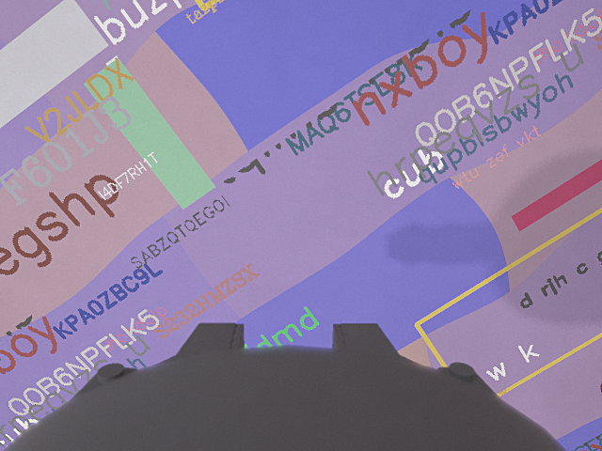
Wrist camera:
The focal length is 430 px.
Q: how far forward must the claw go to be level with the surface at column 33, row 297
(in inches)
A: 2.8 in
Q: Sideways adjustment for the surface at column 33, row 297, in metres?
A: left 0.106 m
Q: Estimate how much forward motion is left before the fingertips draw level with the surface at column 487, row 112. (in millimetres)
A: 77 mm
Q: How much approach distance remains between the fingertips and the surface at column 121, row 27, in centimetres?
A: 7.1 cm
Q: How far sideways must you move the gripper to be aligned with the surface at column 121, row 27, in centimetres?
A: left 5.9 cm
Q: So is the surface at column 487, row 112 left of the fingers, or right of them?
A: right
